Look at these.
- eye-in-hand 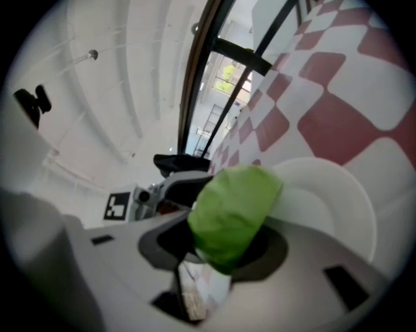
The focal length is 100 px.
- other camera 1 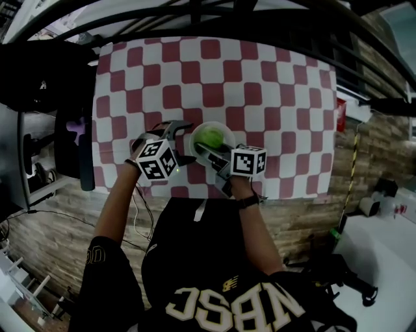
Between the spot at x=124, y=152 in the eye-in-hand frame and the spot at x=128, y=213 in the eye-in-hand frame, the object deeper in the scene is the spot at x=124, y=152 in the eye-in-hand frame.
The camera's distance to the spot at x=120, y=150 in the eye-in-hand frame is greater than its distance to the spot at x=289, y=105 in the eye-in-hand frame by 277.1 cm.
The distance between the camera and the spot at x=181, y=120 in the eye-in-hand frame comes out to 55.9 cm.
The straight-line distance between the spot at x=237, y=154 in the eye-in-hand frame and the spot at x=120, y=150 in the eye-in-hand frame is 429.4 cm.
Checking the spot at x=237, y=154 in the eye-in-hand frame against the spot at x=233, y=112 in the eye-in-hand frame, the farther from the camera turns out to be the spot at x=233, y=112 in the eye-in-hand frame.
